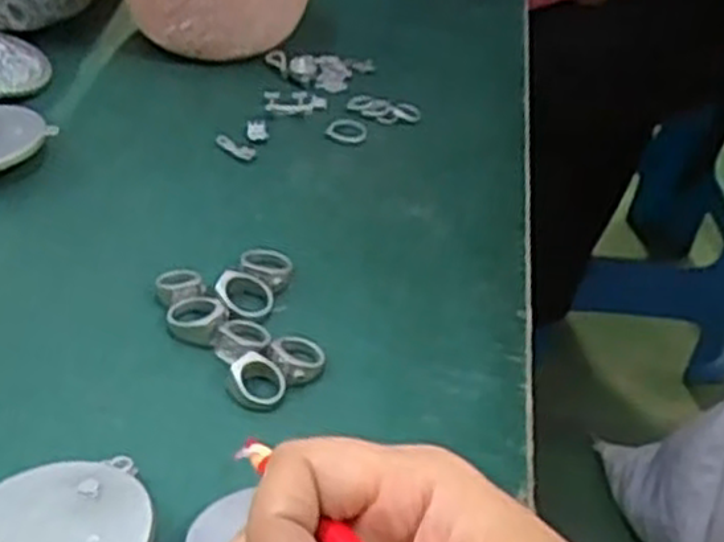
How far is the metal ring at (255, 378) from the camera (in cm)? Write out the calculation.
Edges: (258, 351), (258, 412)
True size ≈ 2.5 cm
Size in the image = 412 - 351 = 61 px
Focal length ≈ 960 px
Depth = focal length × true size / size in the image = 960 × 2.5 / 61 = 39.3 cm
